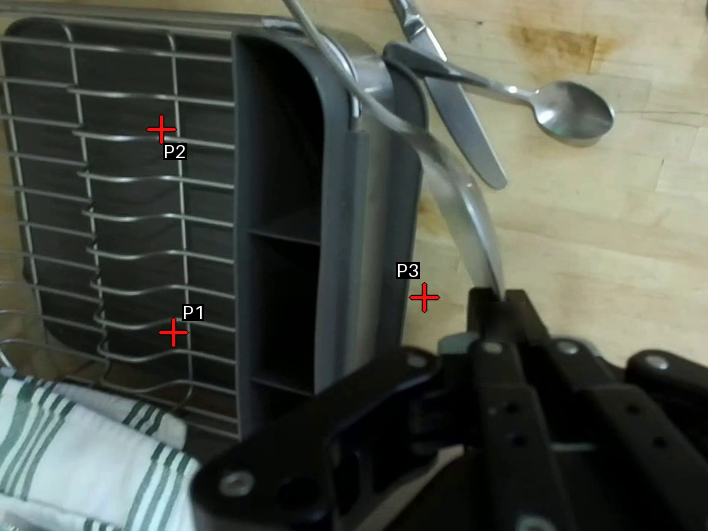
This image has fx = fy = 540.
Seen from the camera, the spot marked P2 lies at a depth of 430mm.
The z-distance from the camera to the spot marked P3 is 441mm.
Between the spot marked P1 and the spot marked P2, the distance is 169mm.
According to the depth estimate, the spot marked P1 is 476mm from the camera.
